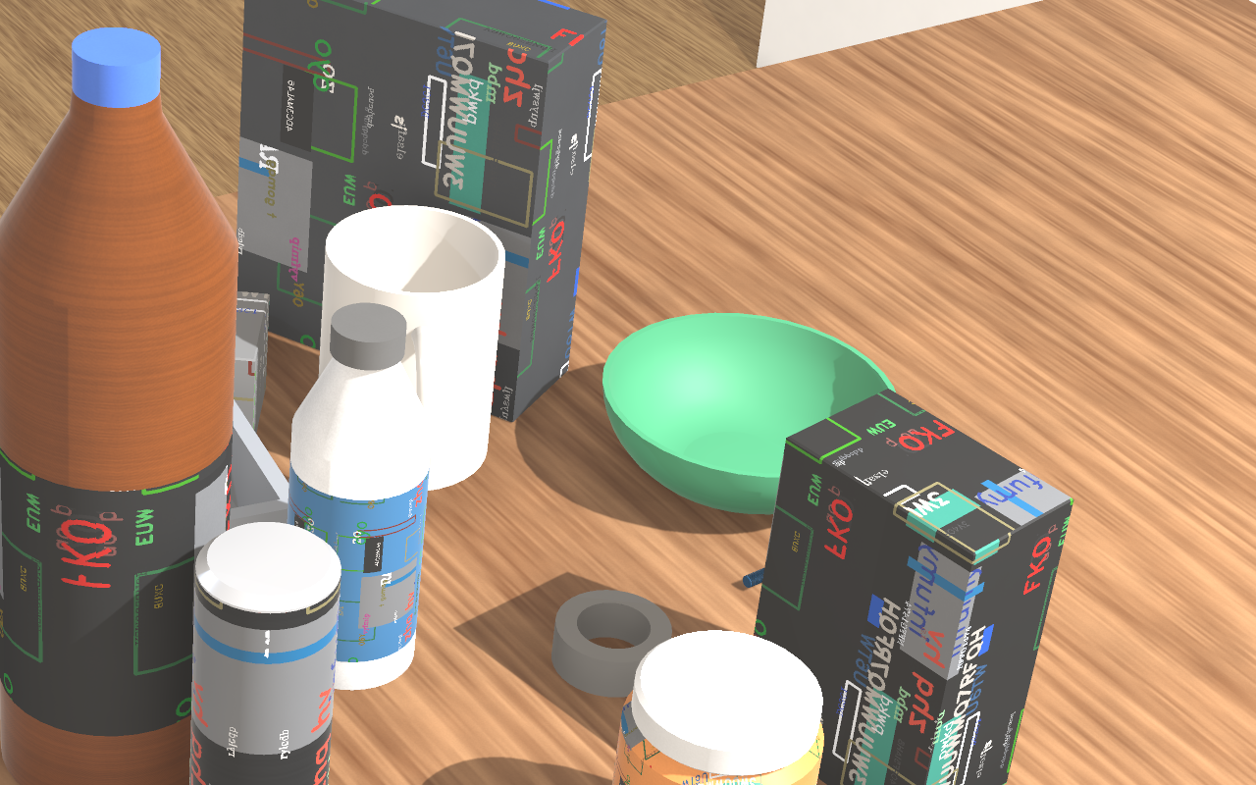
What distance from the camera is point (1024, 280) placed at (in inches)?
59.26

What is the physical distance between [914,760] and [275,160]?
0.45 metres

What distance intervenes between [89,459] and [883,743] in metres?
0.34

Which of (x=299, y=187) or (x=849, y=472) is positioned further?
(x=299, y=187)

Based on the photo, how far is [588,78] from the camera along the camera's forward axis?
50.14 inches

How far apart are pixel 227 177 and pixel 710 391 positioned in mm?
1779

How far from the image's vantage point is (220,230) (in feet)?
3.20

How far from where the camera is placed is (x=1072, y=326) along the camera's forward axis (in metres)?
1.47

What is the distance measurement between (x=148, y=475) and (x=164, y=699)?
0.11 metres

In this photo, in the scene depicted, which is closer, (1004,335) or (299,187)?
(299,187)

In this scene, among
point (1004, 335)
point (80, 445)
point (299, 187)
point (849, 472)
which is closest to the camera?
point (80, 445)

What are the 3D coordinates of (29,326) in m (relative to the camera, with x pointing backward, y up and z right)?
(-0.956, 0.023, -0.209)

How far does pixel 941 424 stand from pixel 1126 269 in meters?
0.46

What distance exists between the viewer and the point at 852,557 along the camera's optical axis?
3.523 ft

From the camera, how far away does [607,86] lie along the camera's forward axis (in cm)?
333.5

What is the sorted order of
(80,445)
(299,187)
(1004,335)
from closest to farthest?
1. (80,445)
2. (299,187)
3. (1004,335)

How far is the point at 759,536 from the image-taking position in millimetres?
1274

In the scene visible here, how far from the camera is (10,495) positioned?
3.297 ft

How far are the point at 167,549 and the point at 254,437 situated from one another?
217mm

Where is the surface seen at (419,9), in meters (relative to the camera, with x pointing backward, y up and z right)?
(-1.258, 0.176, -0.096)

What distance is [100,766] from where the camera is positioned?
105.6 centimetres

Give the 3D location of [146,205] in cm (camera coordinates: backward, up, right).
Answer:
(-94.5, 6.5, -16.6)
